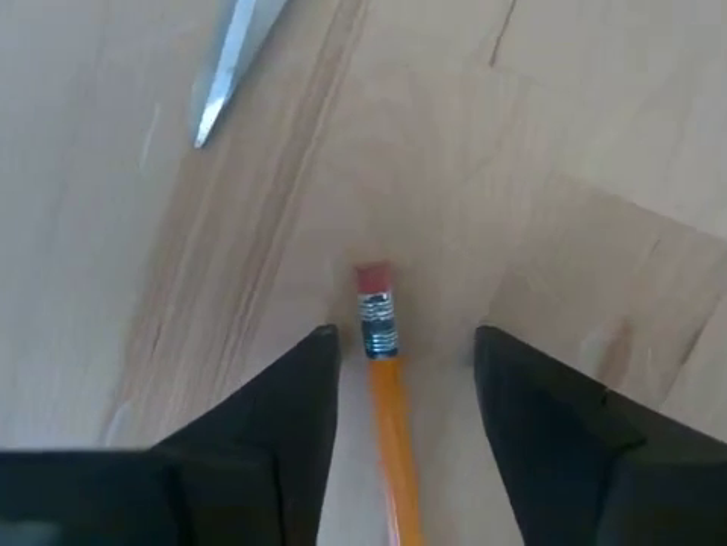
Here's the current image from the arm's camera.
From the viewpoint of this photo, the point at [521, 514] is 0.08 metres away.
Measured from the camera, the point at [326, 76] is 0.10 metres away.
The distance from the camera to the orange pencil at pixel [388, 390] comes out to 0.11 metres.
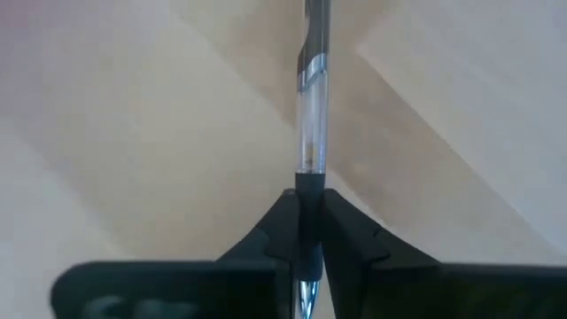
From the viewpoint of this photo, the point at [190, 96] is 0.14 metres away.
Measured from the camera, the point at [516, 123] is 0.14 metres away.
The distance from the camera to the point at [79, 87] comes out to 0.14 metres.
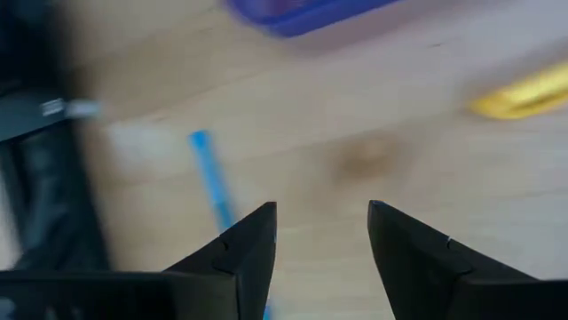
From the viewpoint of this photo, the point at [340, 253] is 0.17 metres away.
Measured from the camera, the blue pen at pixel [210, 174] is 0.19 metres away.
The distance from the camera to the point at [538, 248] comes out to 0.15 metres.
